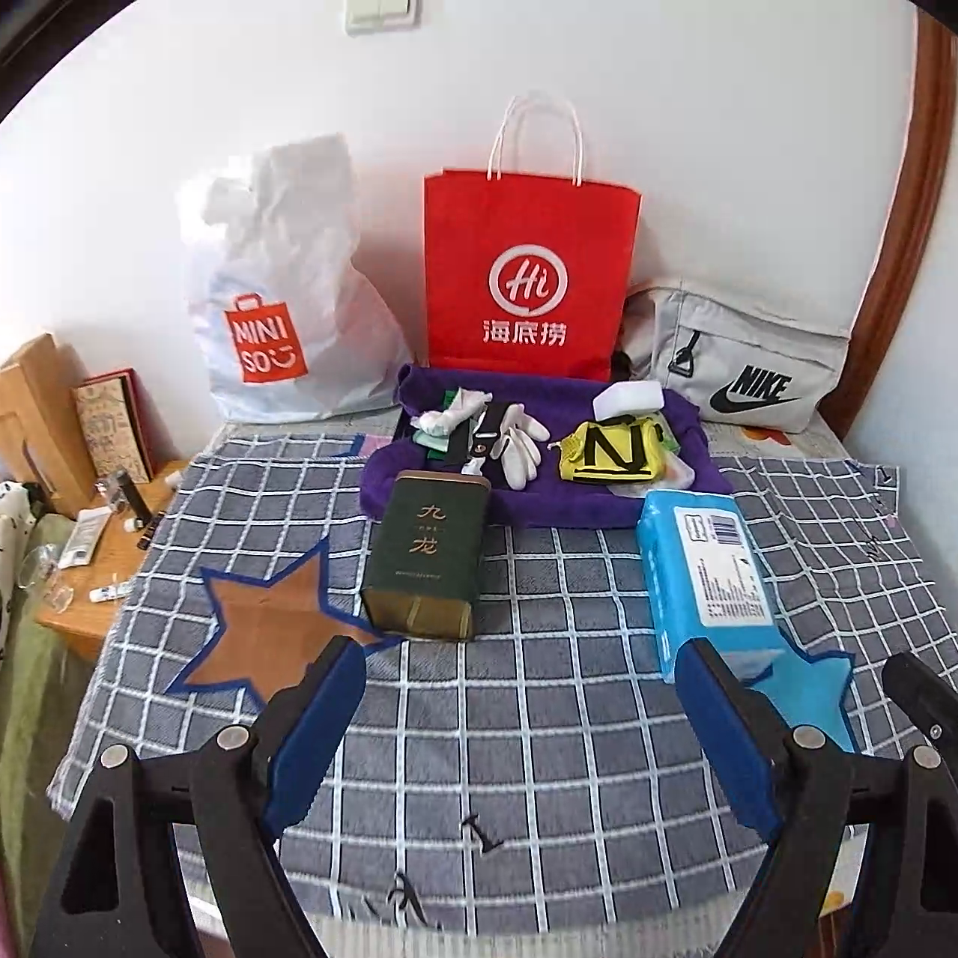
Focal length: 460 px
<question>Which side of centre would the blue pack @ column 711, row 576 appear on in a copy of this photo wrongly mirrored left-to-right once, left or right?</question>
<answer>left</answer>
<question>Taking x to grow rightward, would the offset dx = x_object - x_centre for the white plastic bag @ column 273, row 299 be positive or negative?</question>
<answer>negative</answer>
